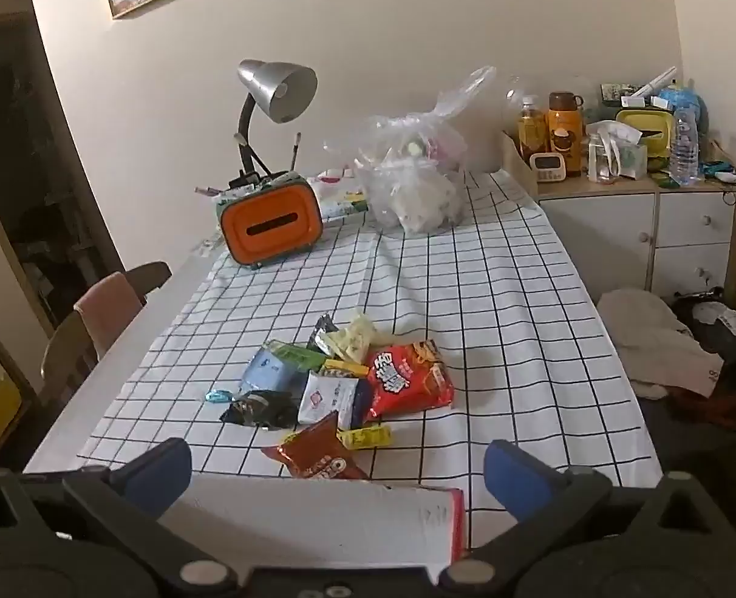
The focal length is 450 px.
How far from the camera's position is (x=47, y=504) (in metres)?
0.06

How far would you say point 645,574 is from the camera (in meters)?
0.05

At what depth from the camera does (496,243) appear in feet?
2.48

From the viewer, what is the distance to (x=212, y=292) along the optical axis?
80.9 cm

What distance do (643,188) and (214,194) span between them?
89.8cm

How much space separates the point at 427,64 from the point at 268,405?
0.95 m

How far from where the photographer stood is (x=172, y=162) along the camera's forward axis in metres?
1.20

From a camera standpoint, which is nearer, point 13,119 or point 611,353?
point 611,353

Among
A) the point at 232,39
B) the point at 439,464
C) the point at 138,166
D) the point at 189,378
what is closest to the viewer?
the point at 439,464

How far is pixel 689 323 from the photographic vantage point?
33.38 inches

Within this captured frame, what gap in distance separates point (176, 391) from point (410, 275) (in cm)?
39.4

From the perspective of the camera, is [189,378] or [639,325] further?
[639,325]

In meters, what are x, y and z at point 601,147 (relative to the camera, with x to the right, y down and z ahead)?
(0.494, -0.328, 0.829)

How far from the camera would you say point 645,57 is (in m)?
0.94

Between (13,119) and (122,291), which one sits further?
(13,119)

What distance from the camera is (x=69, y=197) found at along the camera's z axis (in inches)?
104.94

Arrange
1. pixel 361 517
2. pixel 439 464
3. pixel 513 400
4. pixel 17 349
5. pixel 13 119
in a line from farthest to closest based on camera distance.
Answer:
pixel 13 119 → pixel 17 349 → pixel 513 400 → pixel 439 464 → pixel 361 517

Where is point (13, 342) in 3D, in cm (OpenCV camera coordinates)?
(-173.8, 17.3, 171.8)

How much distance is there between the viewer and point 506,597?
0.05 metres

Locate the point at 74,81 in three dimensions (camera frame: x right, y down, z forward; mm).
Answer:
(-891, -708, 1072)

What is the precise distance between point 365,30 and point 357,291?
2.424 feet

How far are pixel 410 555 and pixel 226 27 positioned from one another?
1.23 metres

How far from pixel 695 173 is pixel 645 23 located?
474 millimetres
